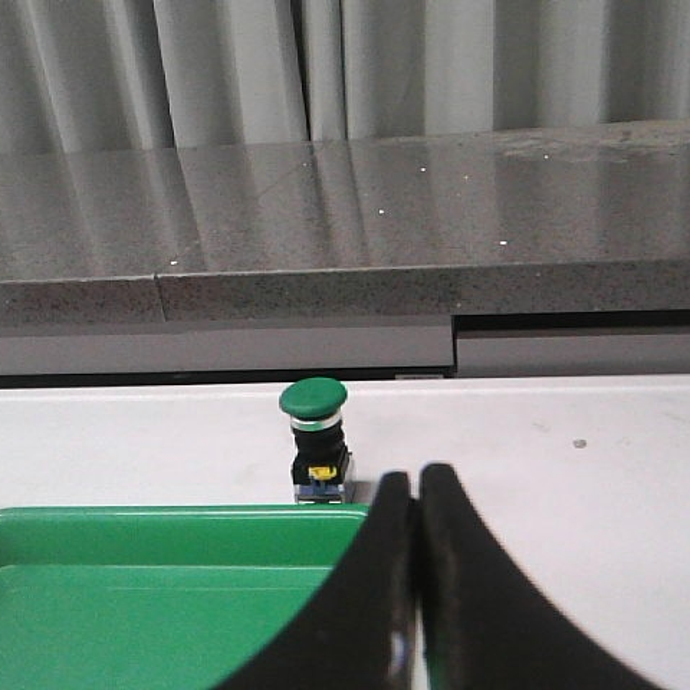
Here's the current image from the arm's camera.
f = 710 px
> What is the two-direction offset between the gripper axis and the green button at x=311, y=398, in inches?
2.4 inches left; 4.1 inches down.
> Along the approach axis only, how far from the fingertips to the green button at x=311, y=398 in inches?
10.1 inches.
